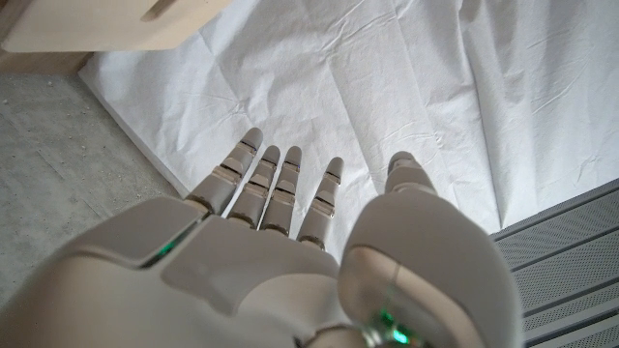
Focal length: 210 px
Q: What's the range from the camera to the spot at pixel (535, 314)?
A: around 101.4 centimetres
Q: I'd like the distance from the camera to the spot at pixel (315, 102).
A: around 51.7 centimetres
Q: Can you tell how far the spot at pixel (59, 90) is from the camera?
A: around 40.9 centimetres
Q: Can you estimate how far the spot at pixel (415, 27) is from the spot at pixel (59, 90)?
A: around 74.0 centimetres
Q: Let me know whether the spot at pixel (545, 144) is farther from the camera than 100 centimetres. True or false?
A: false
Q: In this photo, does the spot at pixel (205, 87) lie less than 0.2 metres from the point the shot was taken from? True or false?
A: false
